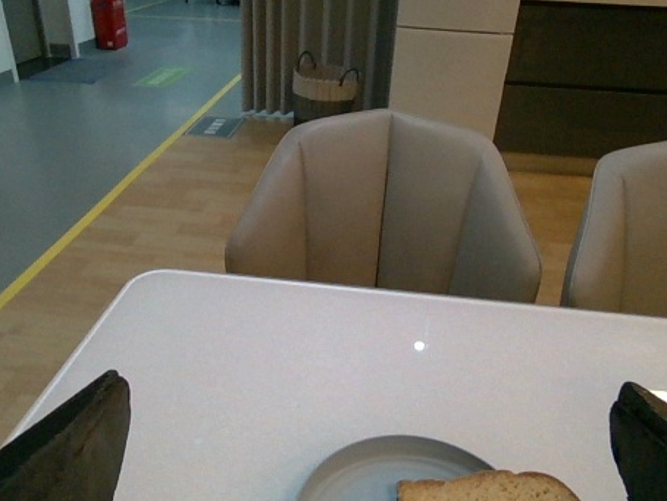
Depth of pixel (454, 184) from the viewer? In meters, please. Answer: Depth: 0.919 meters.
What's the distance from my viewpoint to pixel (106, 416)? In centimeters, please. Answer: Maybe 8.7 centimeters.
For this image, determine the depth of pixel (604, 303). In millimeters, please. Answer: Approximately 865 millimeters.
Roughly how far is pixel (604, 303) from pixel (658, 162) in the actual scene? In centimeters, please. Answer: ~23.1 centimeters
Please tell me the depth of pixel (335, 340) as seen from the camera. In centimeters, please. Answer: 71.6 centimeters, roughly.
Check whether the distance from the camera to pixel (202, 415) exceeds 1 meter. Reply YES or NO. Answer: NO
